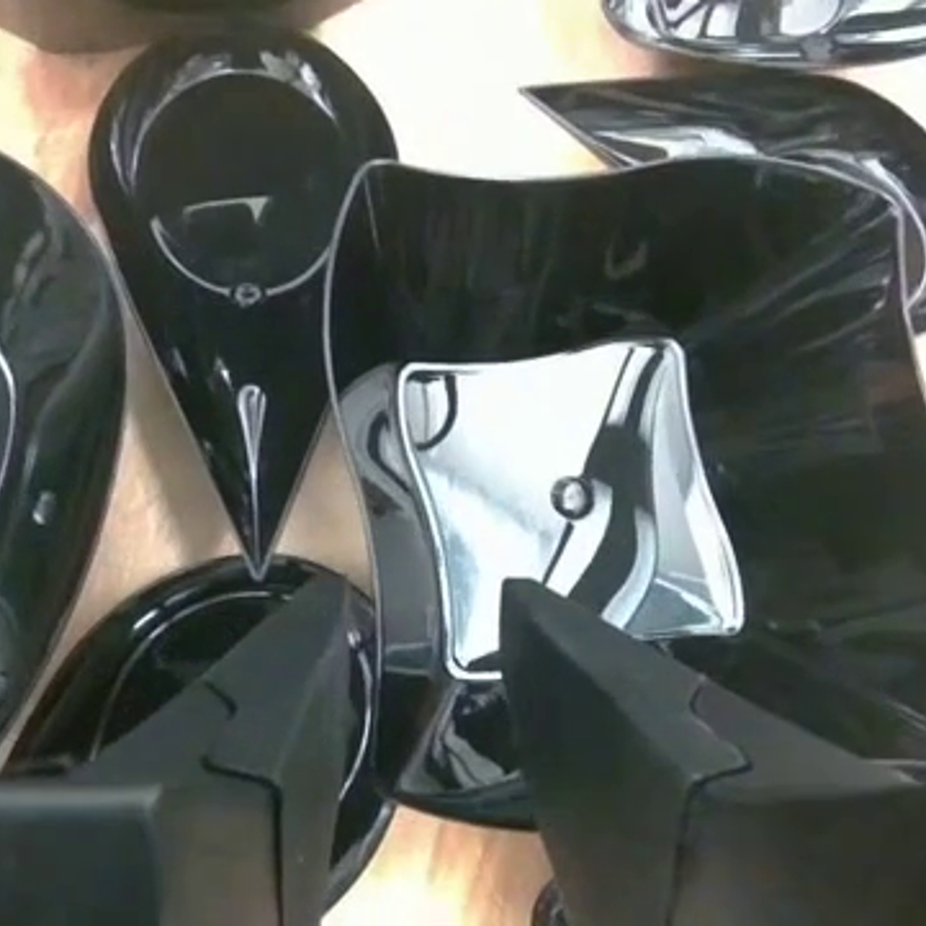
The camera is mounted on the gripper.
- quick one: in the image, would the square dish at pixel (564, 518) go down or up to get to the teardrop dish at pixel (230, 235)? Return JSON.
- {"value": "up"}
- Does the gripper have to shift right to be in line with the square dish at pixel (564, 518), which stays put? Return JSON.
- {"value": true}
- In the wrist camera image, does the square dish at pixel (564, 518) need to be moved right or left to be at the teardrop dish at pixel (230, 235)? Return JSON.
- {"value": "left"}
